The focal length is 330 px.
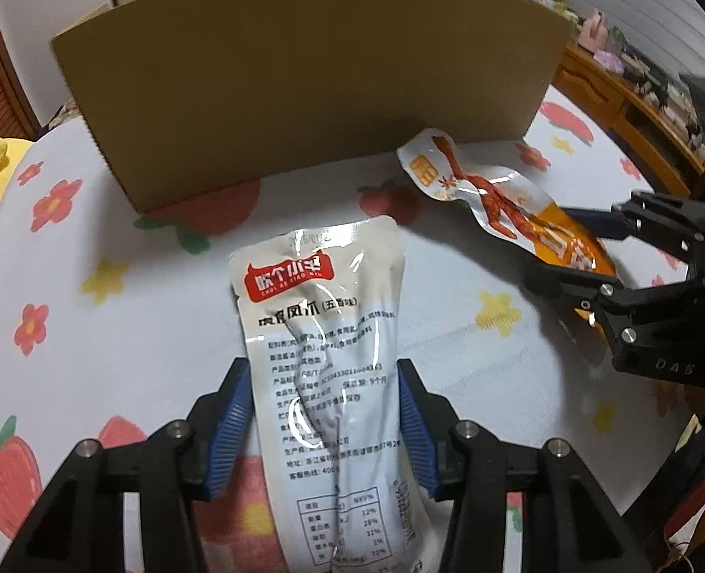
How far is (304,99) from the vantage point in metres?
0.145

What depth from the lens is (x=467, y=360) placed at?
13.9 centimetres

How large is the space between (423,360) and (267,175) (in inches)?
5.38

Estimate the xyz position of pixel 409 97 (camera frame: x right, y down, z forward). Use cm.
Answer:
(3.6, -11.1, 16.5)

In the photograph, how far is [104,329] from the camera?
5.04 inches

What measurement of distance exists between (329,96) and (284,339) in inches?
4.86

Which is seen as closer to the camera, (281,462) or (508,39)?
(281,462)

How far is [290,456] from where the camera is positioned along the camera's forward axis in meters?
0.101

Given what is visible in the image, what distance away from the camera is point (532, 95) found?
0.620ft

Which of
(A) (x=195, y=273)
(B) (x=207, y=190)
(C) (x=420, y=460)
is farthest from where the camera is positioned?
(B) (x=207, y=190)

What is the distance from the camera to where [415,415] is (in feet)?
0.296

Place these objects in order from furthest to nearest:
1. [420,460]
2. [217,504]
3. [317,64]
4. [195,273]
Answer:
[195,273] > [317,64] > [217,504] > [420,460]

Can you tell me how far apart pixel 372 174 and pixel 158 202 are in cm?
13.2

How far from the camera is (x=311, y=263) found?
12.9 centimetres

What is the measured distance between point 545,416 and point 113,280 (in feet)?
0.770

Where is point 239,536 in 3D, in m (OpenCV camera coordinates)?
(-0.042, 0.100, 0.094)

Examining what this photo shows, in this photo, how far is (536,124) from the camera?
25.8 cm

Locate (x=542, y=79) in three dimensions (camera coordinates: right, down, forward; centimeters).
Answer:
(14.8, -15.3, 17.5)

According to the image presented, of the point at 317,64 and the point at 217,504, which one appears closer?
the point at 217,504

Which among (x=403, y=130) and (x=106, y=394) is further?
(x=403, y=130)

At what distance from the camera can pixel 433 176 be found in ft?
0.544

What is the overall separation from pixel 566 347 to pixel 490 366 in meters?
0.053

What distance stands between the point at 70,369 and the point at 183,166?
127 mm
